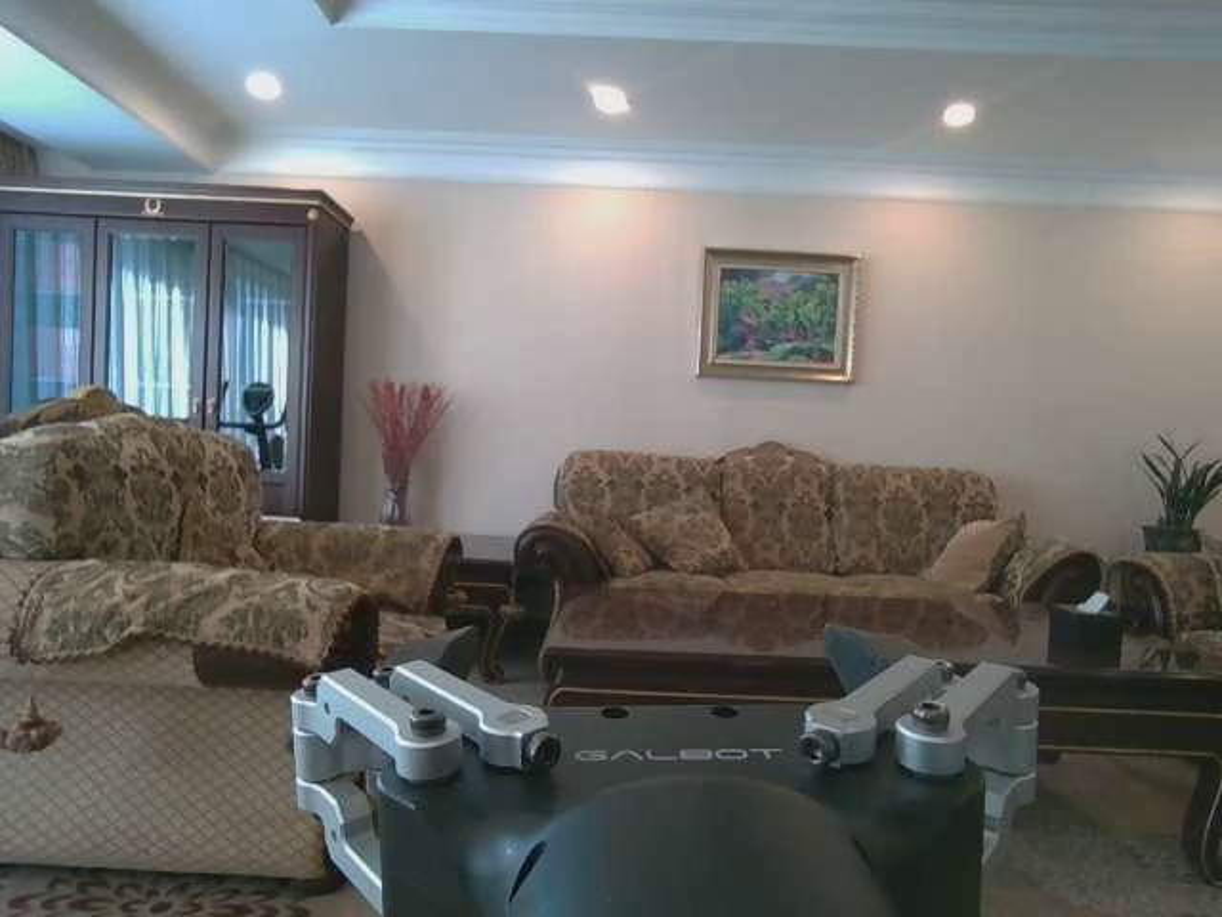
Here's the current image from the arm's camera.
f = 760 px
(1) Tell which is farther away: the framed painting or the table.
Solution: framed painting
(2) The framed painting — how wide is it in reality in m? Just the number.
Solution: 0.77
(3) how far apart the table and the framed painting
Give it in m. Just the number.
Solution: 2.33
